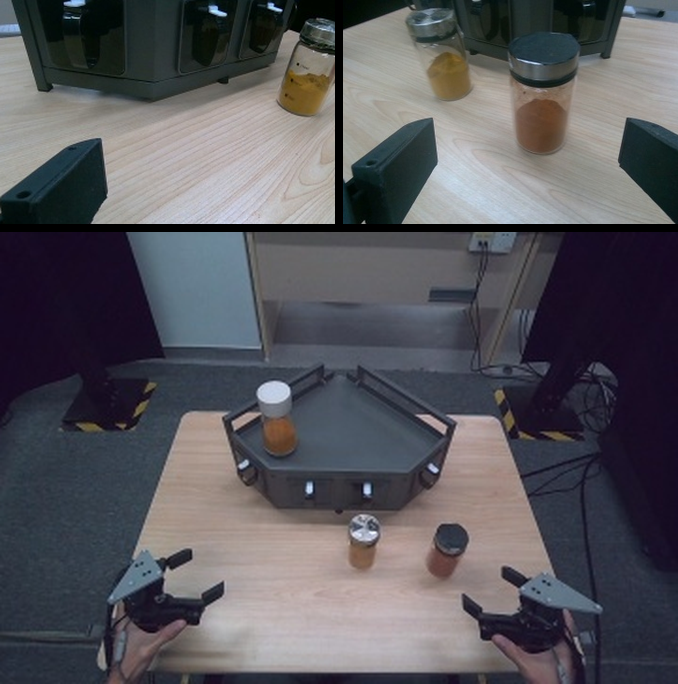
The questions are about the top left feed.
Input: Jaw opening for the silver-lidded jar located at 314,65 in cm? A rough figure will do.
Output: 5
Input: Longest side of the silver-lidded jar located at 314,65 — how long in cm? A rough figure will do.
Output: 11
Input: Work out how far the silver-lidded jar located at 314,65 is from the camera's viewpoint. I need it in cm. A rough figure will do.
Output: 29
